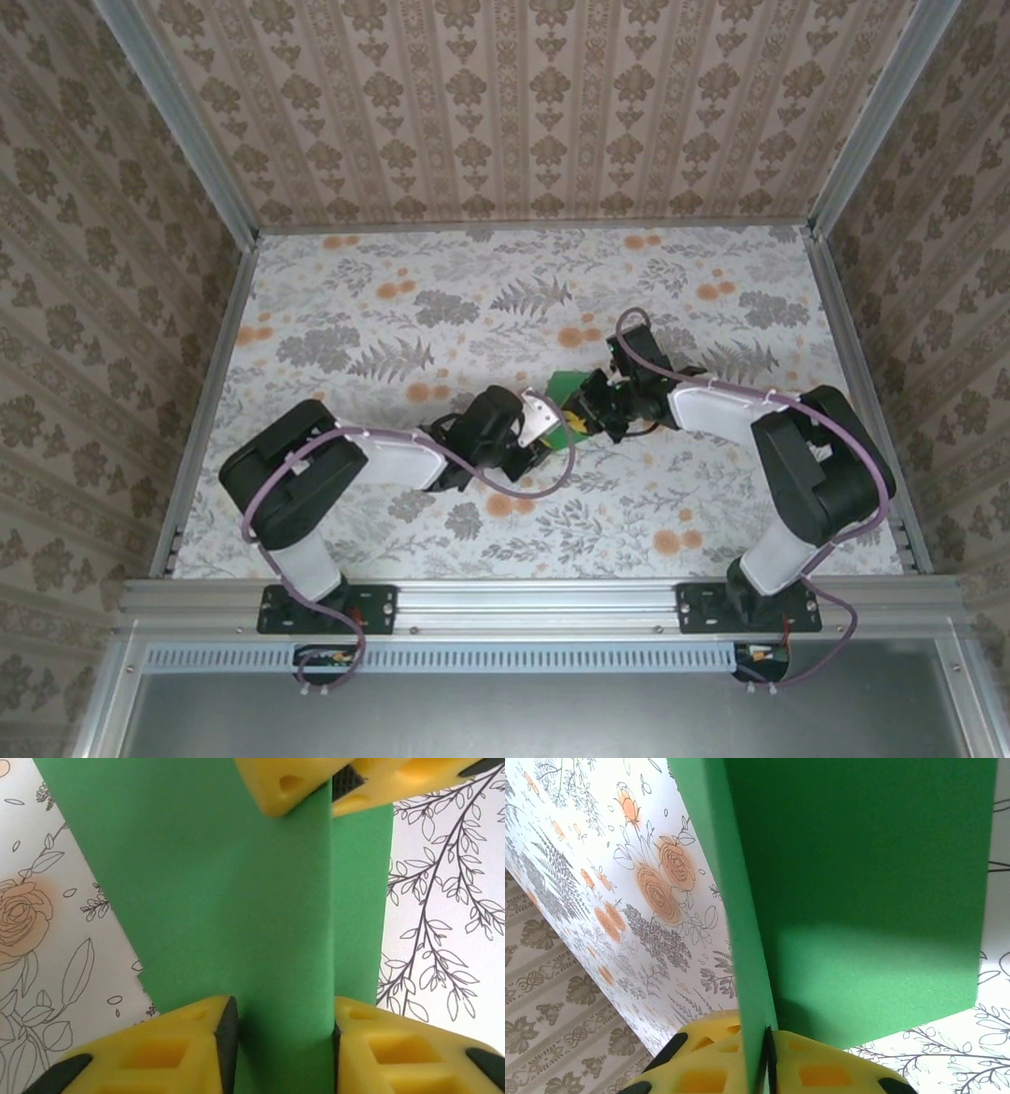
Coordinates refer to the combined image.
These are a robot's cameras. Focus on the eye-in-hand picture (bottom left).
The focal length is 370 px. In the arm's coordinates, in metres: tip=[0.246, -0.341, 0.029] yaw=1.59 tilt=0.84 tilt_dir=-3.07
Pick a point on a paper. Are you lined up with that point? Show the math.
Paper: at (202, 869)
Spot straight below the gripper: (277, 1012)
Offset right in the image ≈ -0.021 m
Offset up in the image ≈ 0.039 m
Image right, in the arm's axes = (cos(yaw), sin(yaw)) = (cos(1.59), sin(1.59)) = (-0.019, 1.000)
Image up, in the arm's axes = (-sin(yaw), cos(yaw)) = (-1.000, -0.019)
Move = offset right × image right + offset up × image up = -0.021 × (-0.019, 1.000) + 0.039 × (-1.000, -0.019) = (-0.039, -0.022) m
New position = tip + move = (0.246, -0.341) + (-0.039, -0.022) = (0.207, -0.363) m
Distance to move = √((-0.039)² + (-0.022)²) = 0.045 m
Lined up (within 0.02 m)? 0.045 ≥ 0.02, so no
